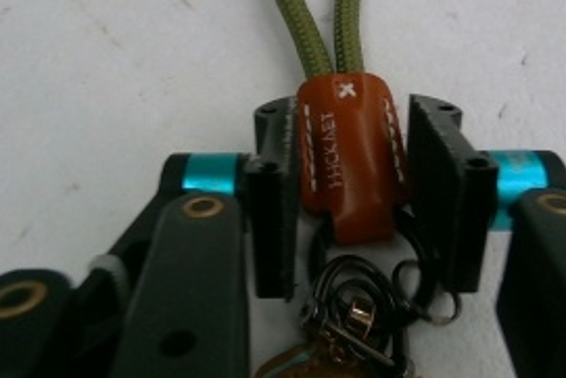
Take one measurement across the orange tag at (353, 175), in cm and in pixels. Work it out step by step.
Actual size ≈ 3.5 cm
Edge pixels: (349, 73), (357, 242)
Size in the image = sqrt((357 - 349)^2 + (242 - 73)^2) = 169 px
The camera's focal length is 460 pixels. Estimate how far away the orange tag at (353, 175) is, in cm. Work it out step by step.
Depth = focal length * actual size / size in the image = 460 * 3.5 / 169 = 9.5 cm
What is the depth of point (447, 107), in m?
0.09
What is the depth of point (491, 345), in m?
0.09
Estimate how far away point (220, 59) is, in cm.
12.1
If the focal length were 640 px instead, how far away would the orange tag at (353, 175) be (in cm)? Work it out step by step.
Depth = focal length * actual size / size in the image = 640 * 3.5 / 169 = 13.3 cm
